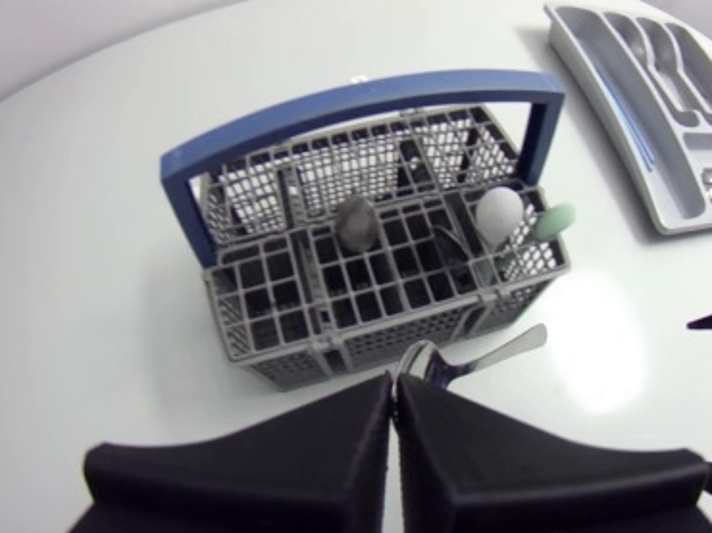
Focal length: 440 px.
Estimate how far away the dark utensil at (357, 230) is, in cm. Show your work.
Physical size ≈ 3.3 cm
Edge pixels: (357, 197), (357, 253)
Apparent size = 253 − 197 = 56 px
Depth = focal length × physical size / apparent size = 440 × 3.3 / 56 = 25.9 cm
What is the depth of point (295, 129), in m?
0.178
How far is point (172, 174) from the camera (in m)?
0.176
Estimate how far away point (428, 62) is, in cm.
50.7
